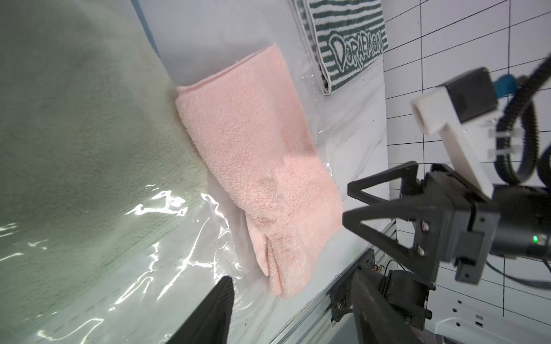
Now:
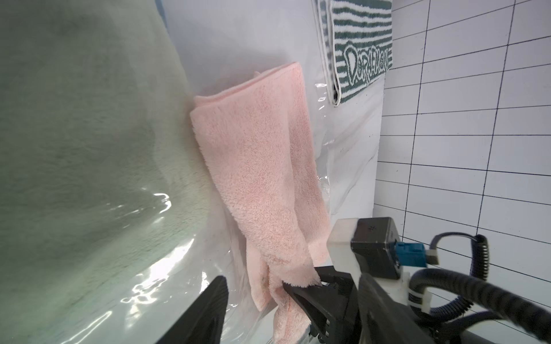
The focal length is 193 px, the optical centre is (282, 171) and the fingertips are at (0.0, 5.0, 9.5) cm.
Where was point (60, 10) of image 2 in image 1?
[75, 49]
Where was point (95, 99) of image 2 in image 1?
[102, 106]
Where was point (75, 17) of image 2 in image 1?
[84, 51]
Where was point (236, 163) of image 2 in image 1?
[219, 141]
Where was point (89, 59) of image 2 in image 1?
[96, 78]
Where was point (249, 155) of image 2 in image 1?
[231, 133]
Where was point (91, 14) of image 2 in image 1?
[93, 47]
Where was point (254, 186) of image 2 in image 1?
[236, 159]
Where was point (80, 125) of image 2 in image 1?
[94, 127]
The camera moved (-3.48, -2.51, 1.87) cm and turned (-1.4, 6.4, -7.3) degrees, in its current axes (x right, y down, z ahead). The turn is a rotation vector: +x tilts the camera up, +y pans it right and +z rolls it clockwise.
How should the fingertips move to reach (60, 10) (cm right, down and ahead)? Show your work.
Match in image 1: (75, 49)
Lens distortion: small, but non-square pixels can throw off triangulation
Depth ≈ 8.9 cm
Right of the camera ≈ -10.2 cm
Down from the camera ≈ -7.0 cm
Offset = (right, down, depth) − fingertips = (-10.2, -7.0, 8.9) − (0.0, 5.0, 9.5) = (-10.2, -12.0, -0.6) cm
Would the fingertips close on that exact spot? no
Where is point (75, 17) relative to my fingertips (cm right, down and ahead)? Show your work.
Match in image 1: (84, 51)
Lens distortion: small
With the camera's turn undone = (84, 51) rotated by (1.4, -6.4, 7.3) degrees = (50, -2)
Disparity in x = 50 − 75 = -25 px
Pixels from centre = 50 − 282 = -232 px
Depth = (focal length × move right − pixels from centre × move ahead) / disparity = (193 × (-3.48) − (-232) × 1.87) / (-25) = (-671.64 − (-433.84)) / (-25) = -237.8 / (-25) = 9.5 cm
Right of the camera ≈ -10.3 cm
Down from the camera ≈ -7.2 cm
Offset = (right, down, depth) − fingertips = (-10.3, -7.2, 9.5) − (0.0, 5.0, 9.5) = (-10.3, -12.2, 0.0) cm
Would the fingertips close on that exact spot? no
